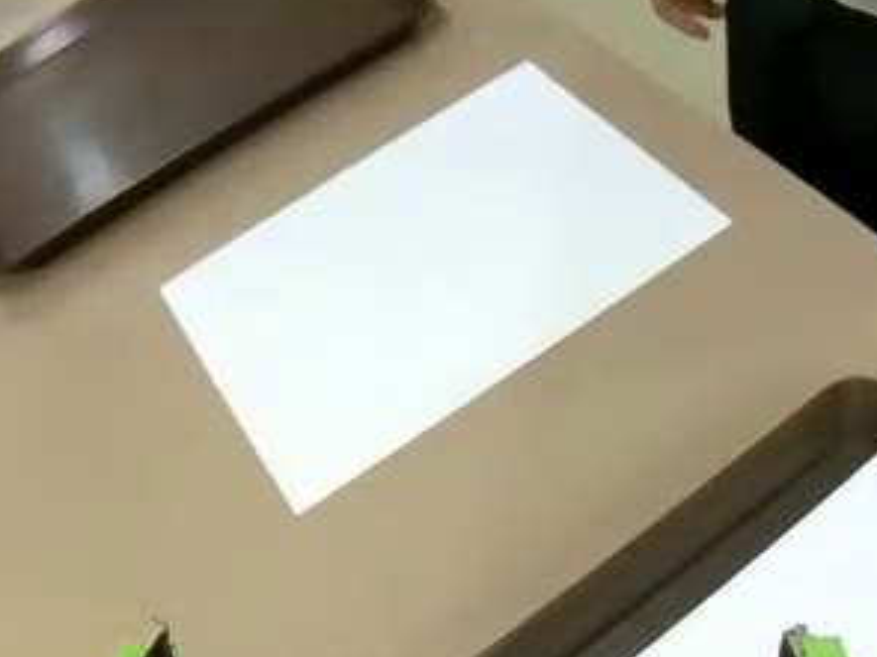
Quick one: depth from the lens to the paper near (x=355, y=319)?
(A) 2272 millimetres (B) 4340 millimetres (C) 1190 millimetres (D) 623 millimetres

(D)

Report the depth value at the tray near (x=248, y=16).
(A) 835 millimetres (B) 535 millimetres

(A)

